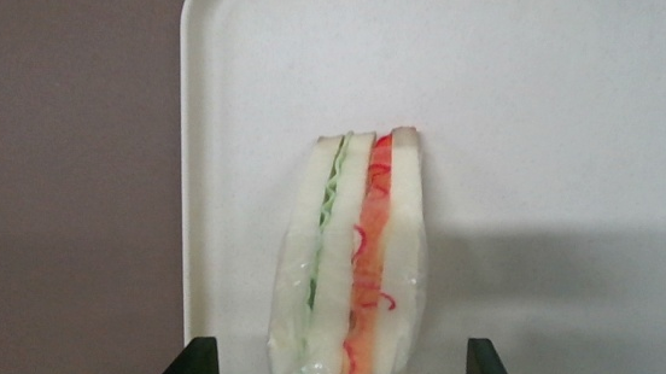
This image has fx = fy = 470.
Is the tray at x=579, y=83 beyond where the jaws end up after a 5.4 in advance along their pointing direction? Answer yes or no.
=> No
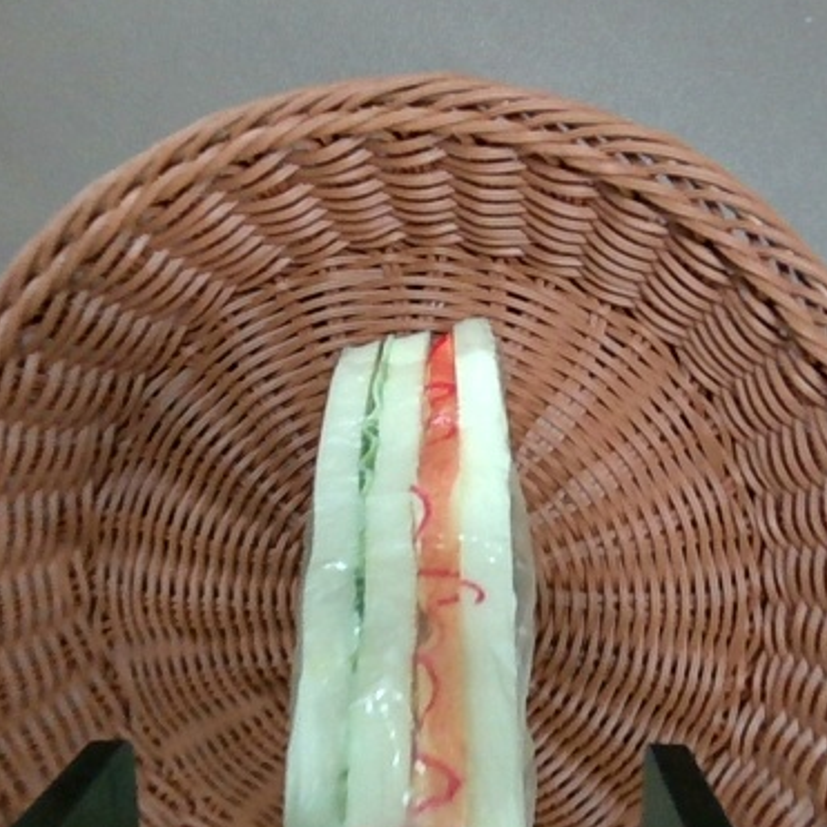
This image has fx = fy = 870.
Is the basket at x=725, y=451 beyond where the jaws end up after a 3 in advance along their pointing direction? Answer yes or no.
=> Yes
